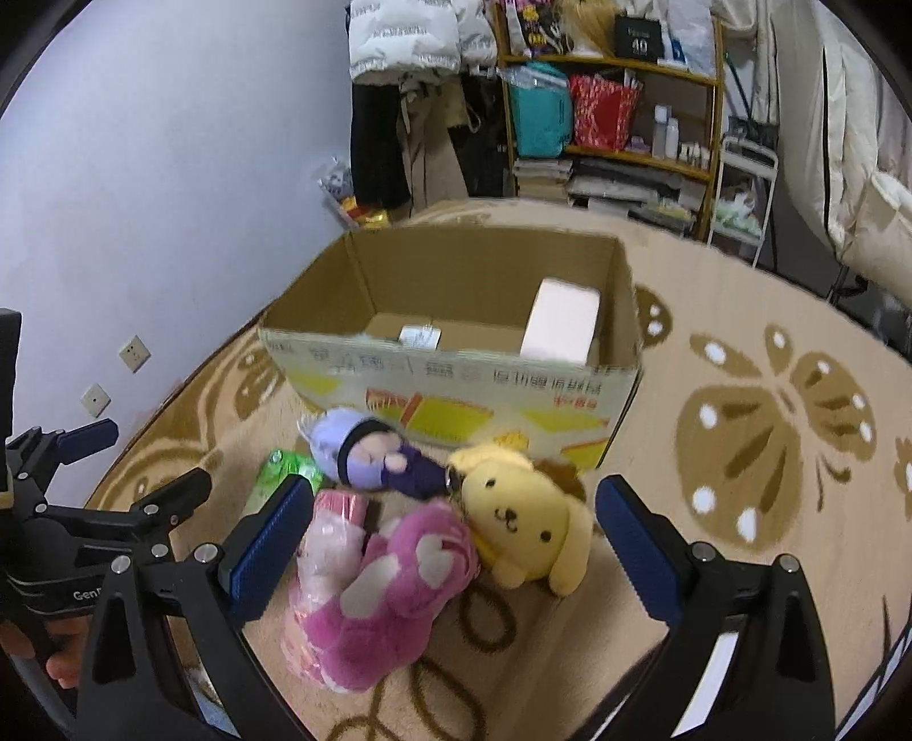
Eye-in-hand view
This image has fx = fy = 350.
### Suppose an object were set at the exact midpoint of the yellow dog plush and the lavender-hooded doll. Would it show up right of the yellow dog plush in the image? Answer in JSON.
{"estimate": "no"}

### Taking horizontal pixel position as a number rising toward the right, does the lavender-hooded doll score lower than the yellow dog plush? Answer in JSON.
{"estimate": "yes"}

